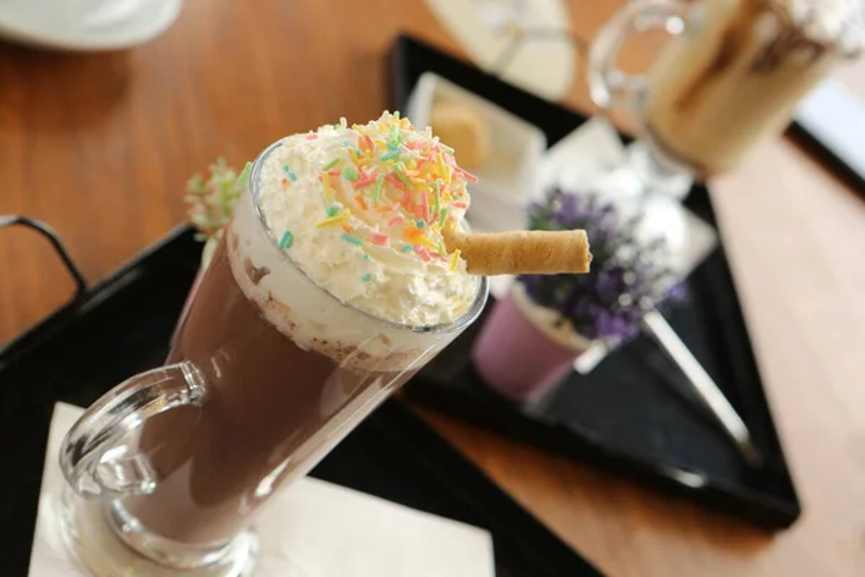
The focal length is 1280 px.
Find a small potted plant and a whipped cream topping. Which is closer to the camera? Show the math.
Small potted plant: pixel (573, 300), depth ≈ 59.0 cm
Whipped cream topping: pixel (372, 217), depth ≈ 42.0 cm
Compare the depths: 42.0 < 59.0
Closer: whipped cream topping
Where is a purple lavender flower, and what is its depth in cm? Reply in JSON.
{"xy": [610, 270], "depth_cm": 59.3}
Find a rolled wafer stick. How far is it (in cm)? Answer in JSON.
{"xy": [521, 251], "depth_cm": 42.4}
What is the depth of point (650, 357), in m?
0.702
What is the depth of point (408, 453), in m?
0.569
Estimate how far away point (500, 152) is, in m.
0.757
